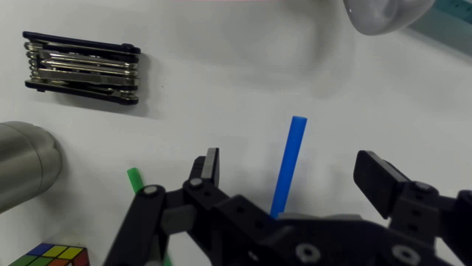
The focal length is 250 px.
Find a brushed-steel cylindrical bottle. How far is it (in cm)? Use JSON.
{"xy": [25, 162], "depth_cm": 19.8}
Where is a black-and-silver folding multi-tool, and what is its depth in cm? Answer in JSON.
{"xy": [83, 68], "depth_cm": 18.4}
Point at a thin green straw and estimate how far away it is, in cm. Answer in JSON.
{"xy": [136, 180], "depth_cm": 22.4}
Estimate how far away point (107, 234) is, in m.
0.25
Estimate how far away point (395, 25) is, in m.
0.11
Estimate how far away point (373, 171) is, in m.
0.14
